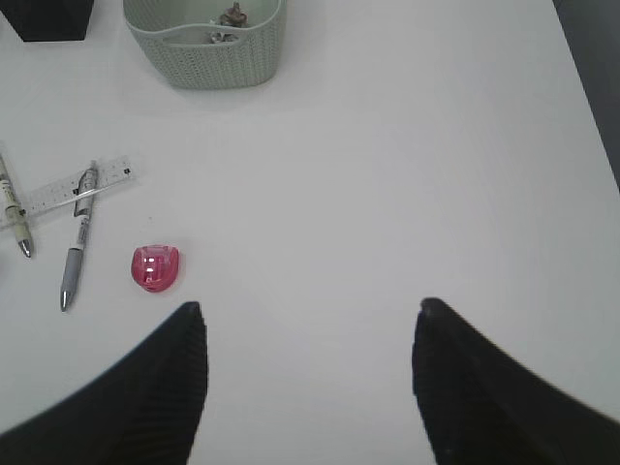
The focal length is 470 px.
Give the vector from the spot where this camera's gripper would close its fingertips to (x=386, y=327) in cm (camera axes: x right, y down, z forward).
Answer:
(6.4, 7.1, 28.1)

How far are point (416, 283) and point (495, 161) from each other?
153mm

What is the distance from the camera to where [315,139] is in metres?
0.486

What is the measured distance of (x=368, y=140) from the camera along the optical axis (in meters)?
0.484

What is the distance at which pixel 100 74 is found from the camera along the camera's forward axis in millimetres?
530

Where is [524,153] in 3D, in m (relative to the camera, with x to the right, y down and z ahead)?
(0.210, -0.059, 0.472)

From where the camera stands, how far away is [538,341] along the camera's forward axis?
0.395 metres

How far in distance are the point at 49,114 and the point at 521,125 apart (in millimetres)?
491

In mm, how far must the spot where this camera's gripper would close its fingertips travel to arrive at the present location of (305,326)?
292

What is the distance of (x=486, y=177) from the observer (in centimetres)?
46.2

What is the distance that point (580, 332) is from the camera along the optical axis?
39.7cm

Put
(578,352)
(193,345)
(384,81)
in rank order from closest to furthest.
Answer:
1. (193,345)
2. (578,352)
3. (384,81)

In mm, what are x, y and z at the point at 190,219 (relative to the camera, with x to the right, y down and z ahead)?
(-115, 5, 450)

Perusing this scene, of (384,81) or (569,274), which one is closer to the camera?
(569,274)

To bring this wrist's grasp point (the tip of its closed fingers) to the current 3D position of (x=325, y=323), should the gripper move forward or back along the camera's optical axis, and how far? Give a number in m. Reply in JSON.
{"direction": "forward", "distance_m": 0.284}

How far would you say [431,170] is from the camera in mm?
466

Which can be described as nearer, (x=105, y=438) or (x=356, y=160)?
(x=105, y=438)

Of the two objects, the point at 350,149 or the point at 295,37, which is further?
the point at 295,37

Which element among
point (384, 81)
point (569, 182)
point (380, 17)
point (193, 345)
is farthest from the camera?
point (380, 17)

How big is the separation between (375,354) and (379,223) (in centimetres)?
11.9

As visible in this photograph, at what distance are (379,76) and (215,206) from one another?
0.750 feet

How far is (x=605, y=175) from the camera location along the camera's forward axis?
45.9cm

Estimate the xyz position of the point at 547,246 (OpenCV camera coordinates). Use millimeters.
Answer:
(212, 29, 430)

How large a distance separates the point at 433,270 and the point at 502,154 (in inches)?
5.68

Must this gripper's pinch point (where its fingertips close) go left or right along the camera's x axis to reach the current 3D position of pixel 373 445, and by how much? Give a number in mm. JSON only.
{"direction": "right", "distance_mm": 48}

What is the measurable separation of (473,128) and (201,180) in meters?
0.279

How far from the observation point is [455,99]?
50.3 cm
